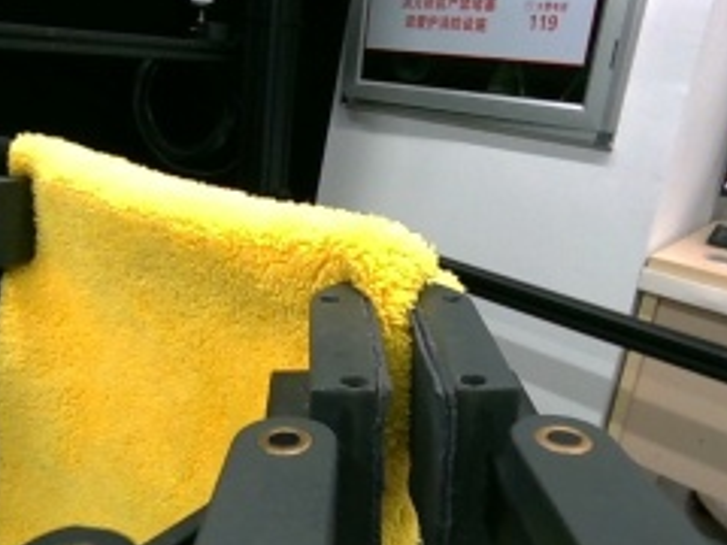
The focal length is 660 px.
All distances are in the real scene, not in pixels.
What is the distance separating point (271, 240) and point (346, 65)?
1.458 m

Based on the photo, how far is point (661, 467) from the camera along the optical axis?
1.287 meters

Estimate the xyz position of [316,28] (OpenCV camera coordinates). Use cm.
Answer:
(-9.8, -50.0, 136.3)

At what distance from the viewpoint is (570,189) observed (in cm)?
126.1

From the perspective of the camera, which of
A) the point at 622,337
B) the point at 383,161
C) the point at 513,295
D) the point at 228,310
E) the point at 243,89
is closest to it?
the point at 228,310

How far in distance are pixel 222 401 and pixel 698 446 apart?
4.247 ft

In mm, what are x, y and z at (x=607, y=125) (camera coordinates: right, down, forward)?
(426, -257, 1187)

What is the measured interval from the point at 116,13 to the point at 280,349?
1.212 meters

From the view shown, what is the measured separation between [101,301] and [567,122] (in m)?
1.176

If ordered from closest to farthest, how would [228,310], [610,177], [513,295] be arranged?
[228,310] → [513,295] → [610,177]

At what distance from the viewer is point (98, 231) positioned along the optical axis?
0.548 feet

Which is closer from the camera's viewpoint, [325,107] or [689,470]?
[689,470]

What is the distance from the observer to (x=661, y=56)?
1127mm

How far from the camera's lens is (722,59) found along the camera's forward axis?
1.214 meters

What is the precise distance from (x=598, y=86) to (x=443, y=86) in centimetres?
32.2

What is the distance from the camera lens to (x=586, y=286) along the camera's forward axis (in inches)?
50.21

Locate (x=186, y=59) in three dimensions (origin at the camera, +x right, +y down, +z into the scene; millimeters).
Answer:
(-338, -405, 1244)

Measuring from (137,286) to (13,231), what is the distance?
0.121 ft

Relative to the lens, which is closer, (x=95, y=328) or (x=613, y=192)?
(x=95, y=328)

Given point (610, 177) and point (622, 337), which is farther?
point (610, 177)

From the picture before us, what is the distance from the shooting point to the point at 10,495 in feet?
0.649

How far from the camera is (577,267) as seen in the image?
128.1 centimetres

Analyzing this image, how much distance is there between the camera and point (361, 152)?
156.0 centimetres
